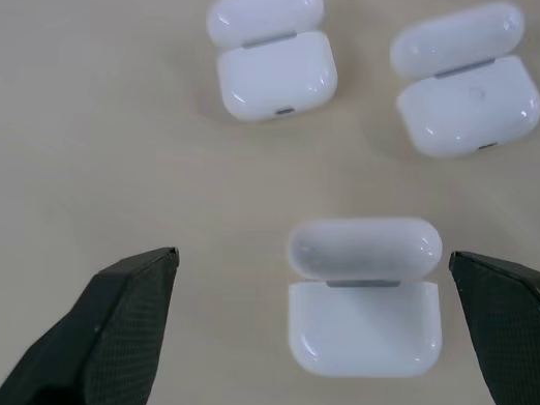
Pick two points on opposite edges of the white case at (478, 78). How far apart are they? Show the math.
Physical size ≈ 4.7 cm
Edge pixels: (399, 96), (525, 68)
Size in the image = √((525 − 399)² + (96 − 68)²) = 129 px
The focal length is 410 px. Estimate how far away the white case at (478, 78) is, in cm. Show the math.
Distance from the camera = focal length × physical size ÷ size in the image = 410 × 4.7 ÷ 129 = 14.9 cm
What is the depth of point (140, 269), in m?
0.077
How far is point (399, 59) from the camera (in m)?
0.160
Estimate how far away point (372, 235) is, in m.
0.117
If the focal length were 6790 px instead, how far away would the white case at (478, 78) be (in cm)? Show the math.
Distance from the camera = focal length × physical size ÷ size in the image = 6790 × 4.7 ÷ 129 = 247.4 cm
